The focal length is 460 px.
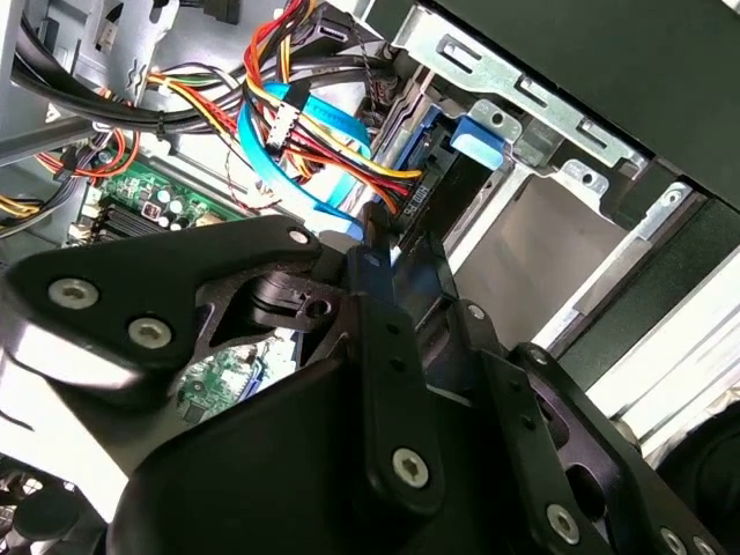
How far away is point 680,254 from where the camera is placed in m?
0.142

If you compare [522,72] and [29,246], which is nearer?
[522,72]

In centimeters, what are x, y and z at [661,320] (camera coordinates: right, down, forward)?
(9.9, 1.5, 15.3)

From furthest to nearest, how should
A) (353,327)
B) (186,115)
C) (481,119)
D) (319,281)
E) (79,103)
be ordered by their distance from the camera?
(186,115) → (79,103) → (481,119) → (319,281) → (353,327)

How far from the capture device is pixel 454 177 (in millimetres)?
155

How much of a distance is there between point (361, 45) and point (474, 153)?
0.352 ft

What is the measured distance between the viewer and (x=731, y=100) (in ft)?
0.401

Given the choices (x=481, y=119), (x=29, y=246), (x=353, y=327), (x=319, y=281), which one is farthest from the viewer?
(x=29, y=246)

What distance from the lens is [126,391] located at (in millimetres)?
65

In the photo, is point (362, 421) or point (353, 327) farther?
point (353, 327)

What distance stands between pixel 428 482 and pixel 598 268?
116 millimetres

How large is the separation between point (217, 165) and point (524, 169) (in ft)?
0.727

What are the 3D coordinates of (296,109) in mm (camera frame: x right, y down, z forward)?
(-21, -49, 133)

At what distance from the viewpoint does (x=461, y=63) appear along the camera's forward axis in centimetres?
12.4

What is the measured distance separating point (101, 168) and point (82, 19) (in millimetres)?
84

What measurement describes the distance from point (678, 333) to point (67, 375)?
417mm

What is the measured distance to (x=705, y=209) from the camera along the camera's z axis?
0.136 metres

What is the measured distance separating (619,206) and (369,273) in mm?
84

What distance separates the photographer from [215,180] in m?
0.309

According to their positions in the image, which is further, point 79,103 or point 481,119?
point 79,103

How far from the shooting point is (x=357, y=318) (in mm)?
94

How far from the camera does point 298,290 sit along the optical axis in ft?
0.360

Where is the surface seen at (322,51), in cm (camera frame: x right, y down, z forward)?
(-2.2, -10.7, 21.8)
